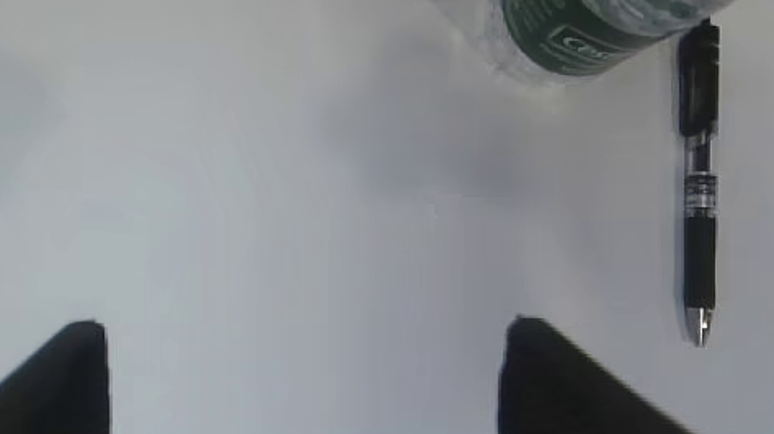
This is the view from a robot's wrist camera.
Is the pen still farther away than 6 inches along the line the tool tip is pointing?
[A] Yes [B] No
Answer: A
need to line the fingers up with the pen, which way, left or right?
[A] left [B] right
Answer: B
